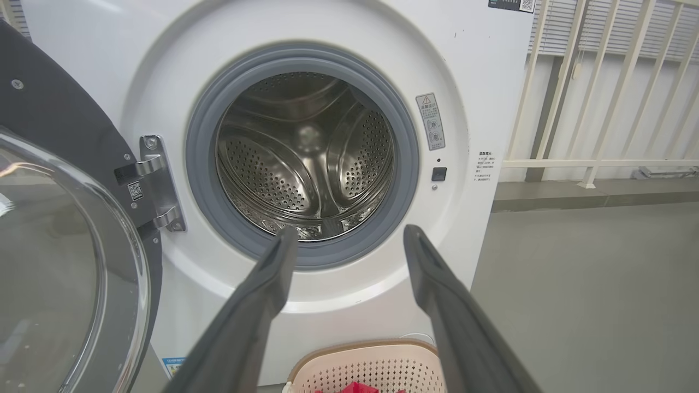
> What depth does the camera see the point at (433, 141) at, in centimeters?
Depth: 39.6 centimeters.
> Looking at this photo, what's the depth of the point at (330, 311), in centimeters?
It's roughly 46.6 centimeters from the lens.
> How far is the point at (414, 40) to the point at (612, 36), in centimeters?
~156.8 centimeters
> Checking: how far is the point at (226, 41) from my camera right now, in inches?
Around 12.1 inches.
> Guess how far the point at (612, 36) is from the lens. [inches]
It's about 47.7 inches away.
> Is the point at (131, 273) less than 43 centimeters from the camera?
Yes
